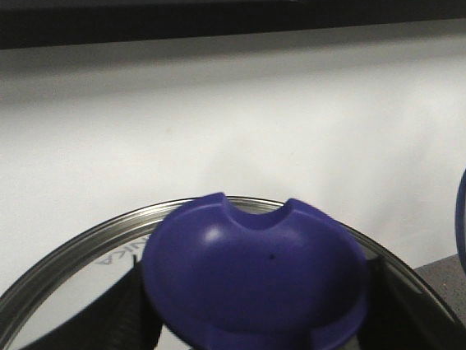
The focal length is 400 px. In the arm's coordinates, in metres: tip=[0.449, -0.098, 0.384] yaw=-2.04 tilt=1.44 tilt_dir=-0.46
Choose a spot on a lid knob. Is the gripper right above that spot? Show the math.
Lid knob: at (256, 289)
Spot straight below the gripper: (262, 285)
Gap right in the image ≈ -0.001 m
Gap up in the image ≈ -0.004 m
Image right, in the arm's axes = (cos(yaw), sin(yaw)) = (cos(-2.04), sin(-2.04)) = (-0.452, -0.892)
Image up, in the arm's axes = (-sin(yaw), cos(yaw)) = (0.892, -0.452)
Move = gap right × image right + gap up × image up = -0.001 × (-0.452, -0.892) + (-0.004) × (0.892, -0.452) = (-0.003, 0.003) m
Target = tip + move = (0.449, -0.098) + (-0.003, 0.003) = (0.446, -0.095) m
Length of the move = √((-0.003)² + 0.003²) = 0.004 m
Lined up (within 0.02 m)? 0.004 < 0.02, so yes
